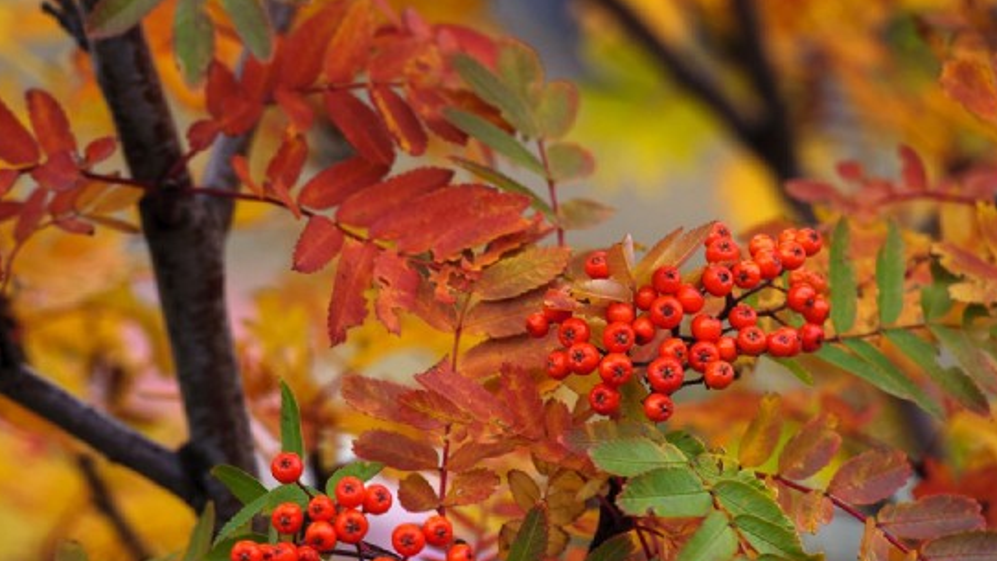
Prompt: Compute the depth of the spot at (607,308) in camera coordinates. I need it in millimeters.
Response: It's roughly 569 mm from the lens.

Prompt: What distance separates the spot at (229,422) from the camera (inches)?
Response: Maybe 26.7 in.

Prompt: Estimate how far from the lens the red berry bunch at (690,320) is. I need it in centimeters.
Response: That's 58.3 cm.

